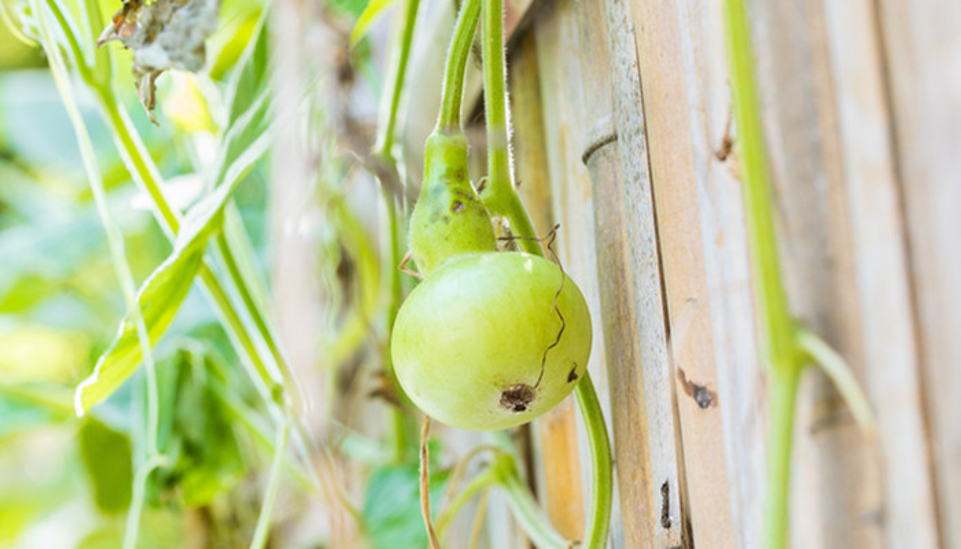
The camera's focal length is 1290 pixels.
I'd like the distance from the camera to the green leaf at (191, 231).
(1) 41.9 cm (2) 67.9 cm (3) 109.9 cm
2
I'd like to know the width of the gourd fruit at (482, 310).
(1) 7.8 cm (2) 11.6 cm
1
How long is the green leaf at (191, 231)?
(1) 3.6 cm (2) 6.7 cm (3) 12.4 cm (4) 22.9 cm
4
The gourd fruit at (482, 310): how long?
(1) 5.8 cm (2) 12.2 cm (3) 4.0 cm (4) 8.4 cm
2
From where this photo was taken, how far away is the gourd fruit at (482, 310)?
(1) 51.8 cm (2) 174.5 cm (3) 95.1 cm
1
